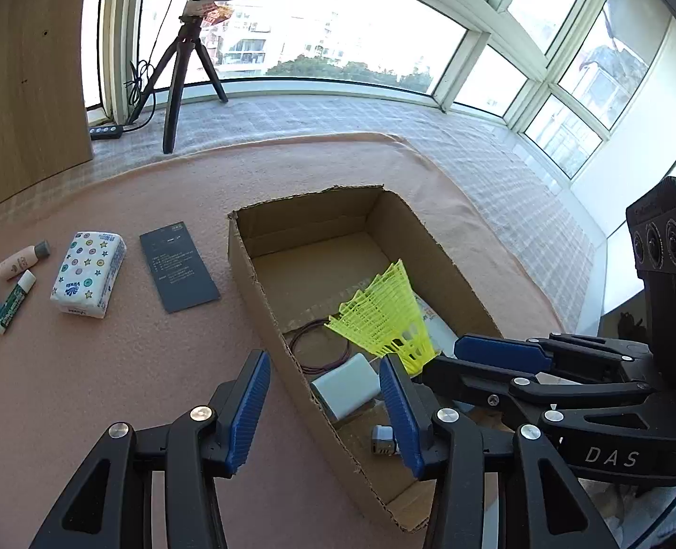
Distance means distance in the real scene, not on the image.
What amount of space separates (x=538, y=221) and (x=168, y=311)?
77.1 centimetres

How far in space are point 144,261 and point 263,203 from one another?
0.422 feet

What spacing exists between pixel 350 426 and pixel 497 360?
12.1 cm

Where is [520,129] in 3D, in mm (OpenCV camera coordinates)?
(1009, -798, 1236)

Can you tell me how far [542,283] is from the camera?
0.441 m

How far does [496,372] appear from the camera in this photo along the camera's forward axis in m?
0.106

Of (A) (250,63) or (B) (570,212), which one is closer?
(A) (250,63)

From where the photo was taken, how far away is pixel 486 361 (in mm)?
146

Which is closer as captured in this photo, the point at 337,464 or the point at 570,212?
the point at 337,464

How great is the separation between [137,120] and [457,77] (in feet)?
2.955

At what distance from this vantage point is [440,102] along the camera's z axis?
2.686 feet

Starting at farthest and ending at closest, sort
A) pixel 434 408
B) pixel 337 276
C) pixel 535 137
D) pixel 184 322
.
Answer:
1. pixel 535 137
2. pixel 337 276
3. pixel 184 322
4. pixel 434 408

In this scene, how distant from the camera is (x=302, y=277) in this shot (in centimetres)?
26.9

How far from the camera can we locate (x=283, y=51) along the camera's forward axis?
1.537ft

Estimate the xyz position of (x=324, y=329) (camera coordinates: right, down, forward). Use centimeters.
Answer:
(-1.1, 4.7, 24.7)

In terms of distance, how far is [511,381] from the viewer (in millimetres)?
95

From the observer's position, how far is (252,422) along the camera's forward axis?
8.5 centimetres

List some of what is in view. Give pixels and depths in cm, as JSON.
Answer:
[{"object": "tissue pack", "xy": [88, 273], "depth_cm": 17.5}, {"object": "dark card", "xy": [179, 266], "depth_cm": 23.8}, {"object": "white charger", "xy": [347, 387], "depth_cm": 20.0}]
